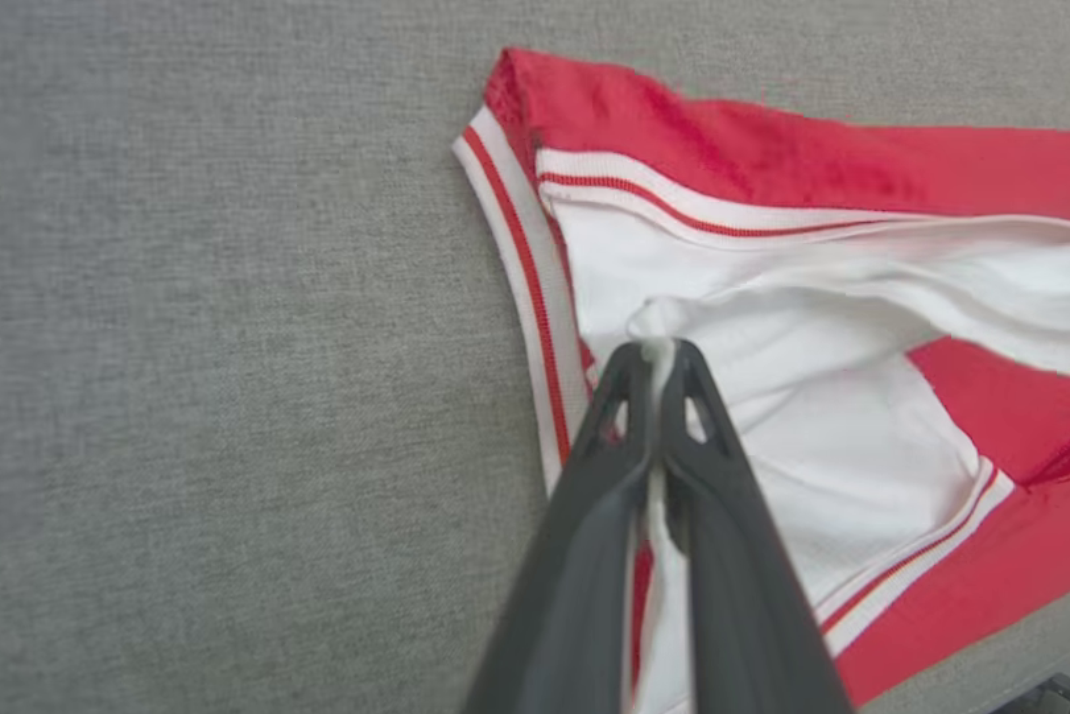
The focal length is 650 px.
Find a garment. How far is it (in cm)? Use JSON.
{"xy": [731, 211], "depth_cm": 19.2}
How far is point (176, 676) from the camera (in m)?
0.138
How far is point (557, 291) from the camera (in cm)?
17.6
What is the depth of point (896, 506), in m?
0.200
